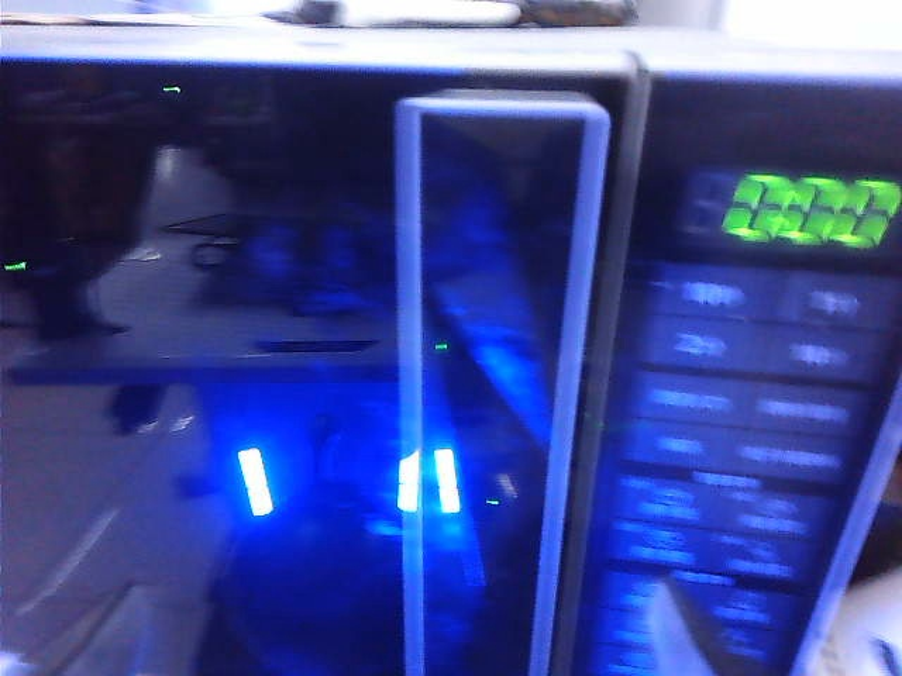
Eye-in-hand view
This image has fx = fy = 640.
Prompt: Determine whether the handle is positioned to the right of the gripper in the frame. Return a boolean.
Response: True

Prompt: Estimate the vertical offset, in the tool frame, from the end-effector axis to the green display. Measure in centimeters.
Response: 2.9 cm up.

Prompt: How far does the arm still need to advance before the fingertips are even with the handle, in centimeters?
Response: Around 5.3 cm forward.

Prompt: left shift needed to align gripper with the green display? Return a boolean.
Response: False

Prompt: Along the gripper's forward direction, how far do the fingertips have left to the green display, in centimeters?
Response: About 8.1 cm, forward only.

